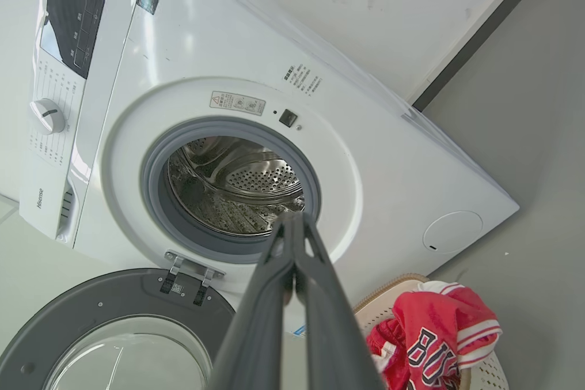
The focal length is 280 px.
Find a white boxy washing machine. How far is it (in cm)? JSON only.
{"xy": [216, 125], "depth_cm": 45.7}
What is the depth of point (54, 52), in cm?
39.5
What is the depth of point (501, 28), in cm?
83.0
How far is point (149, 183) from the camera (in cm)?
52.6
